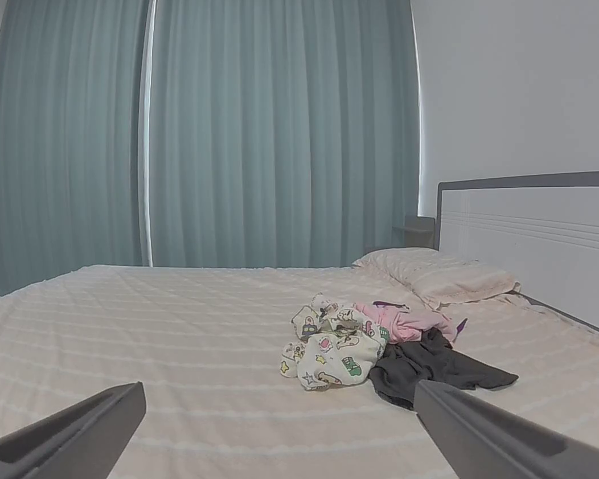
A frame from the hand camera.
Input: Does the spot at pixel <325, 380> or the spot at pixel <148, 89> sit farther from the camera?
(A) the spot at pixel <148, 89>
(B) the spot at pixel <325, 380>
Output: A
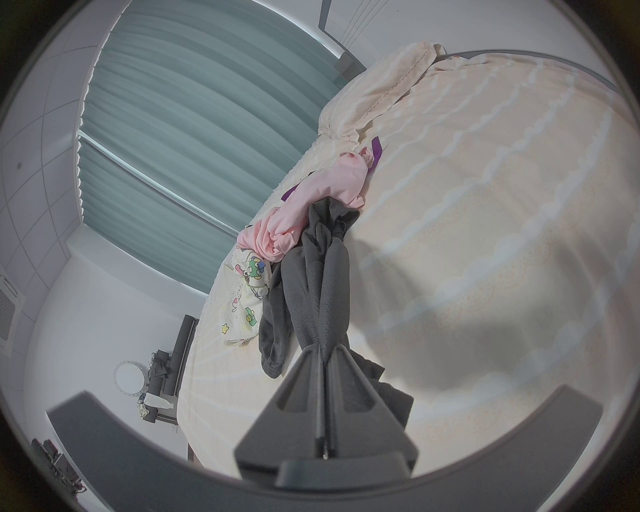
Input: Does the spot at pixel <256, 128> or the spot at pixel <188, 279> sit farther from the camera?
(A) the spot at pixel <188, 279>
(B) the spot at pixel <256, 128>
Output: A
